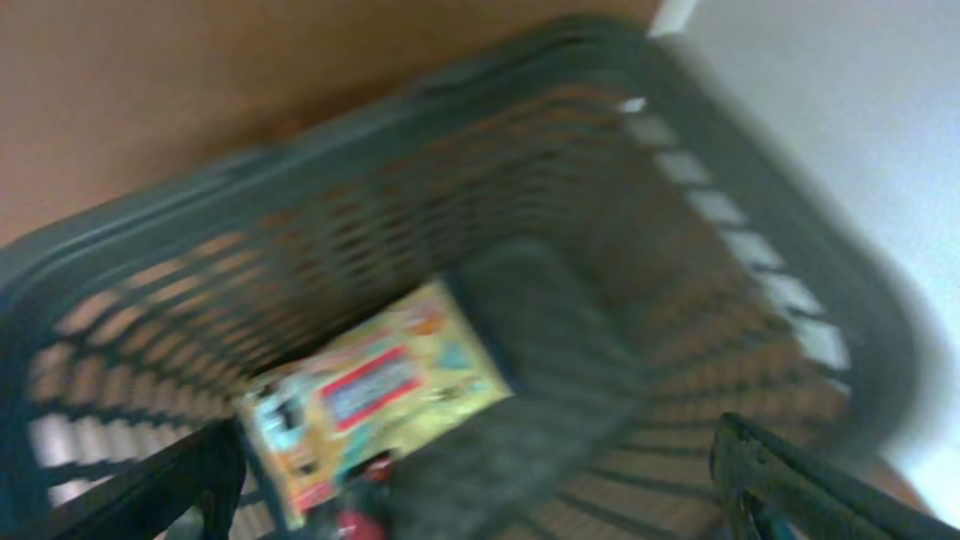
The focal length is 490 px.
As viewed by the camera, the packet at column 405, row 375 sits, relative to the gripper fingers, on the left.
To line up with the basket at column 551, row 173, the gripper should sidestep right.
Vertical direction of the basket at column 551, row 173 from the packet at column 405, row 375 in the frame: up
